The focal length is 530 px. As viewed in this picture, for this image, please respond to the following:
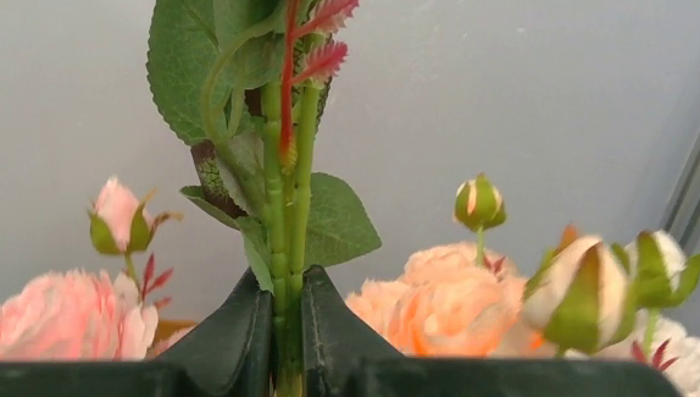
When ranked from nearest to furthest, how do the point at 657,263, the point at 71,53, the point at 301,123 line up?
1. the point at 301,123
2. the point at 657,263
3. the point at 71,53

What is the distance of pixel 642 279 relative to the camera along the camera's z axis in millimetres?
215

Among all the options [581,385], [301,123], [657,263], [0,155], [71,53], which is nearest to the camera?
[581,385]

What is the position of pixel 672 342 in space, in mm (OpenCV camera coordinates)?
(129, 58, 224)

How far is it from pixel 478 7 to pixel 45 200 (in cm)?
55.1

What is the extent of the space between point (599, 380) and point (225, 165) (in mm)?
90

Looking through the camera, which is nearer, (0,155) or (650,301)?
(650,301)

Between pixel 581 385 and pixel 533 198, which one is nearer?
pixel 581 385

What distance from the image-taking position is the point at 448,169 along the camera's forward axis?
63.7 centimetres

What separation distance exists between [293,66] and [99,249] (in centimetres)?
15.2

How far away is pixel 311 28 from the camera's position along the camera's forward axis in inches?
3.97

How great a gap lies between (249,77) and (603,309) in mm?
105

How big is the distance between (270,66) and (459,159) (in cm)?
55.0

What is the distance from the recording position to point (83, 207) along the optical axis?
63.0cm

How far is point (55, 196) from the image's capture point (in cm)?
62.1

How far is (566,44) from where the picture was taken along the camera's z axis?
1.901ft

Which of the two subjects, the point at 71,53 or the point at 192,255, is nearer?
the point at 71,53

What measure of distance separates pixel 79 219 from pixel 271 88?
0.628 metres

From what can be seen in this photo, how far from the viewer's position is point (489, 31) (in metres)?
0.568

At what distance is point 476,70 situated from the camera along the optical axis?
58.6 cm

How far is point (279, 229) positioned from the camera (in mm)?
114

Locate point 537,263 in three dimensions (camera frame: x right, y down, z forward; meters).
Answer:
(0.238, 0.084, 0.704)

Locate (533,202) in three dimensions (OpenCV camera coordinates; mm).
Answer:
(219, 5, 663)
